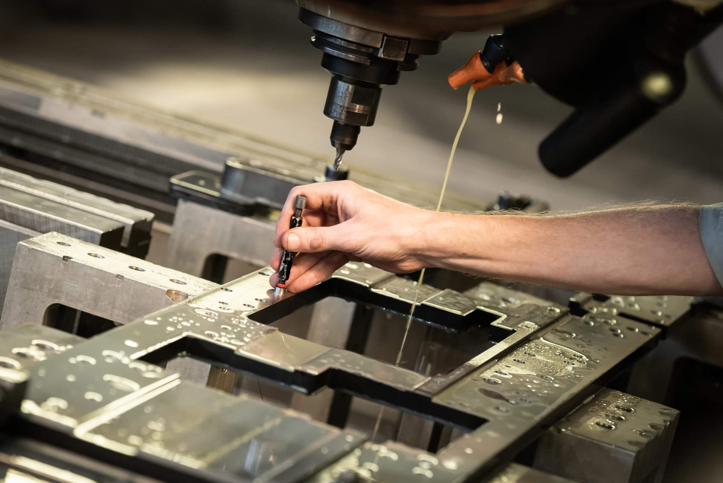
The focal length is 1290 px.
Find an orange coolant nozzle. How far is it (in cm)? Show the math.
Position in the image: (484, 75)
Edge pixels: (447, 76), (523, 73)
Apparent size = √((523 − 447)² + (76 − 73)²) = 76 px
True size ≈ 8.5 cm
Distance = focal length × true size / apparent size = 1290 × 8.5 / 76 = 144.3 cm
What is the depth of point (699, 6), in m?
1.08
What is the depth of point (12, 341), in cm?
123.0
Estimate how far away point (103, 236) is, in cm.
160.7
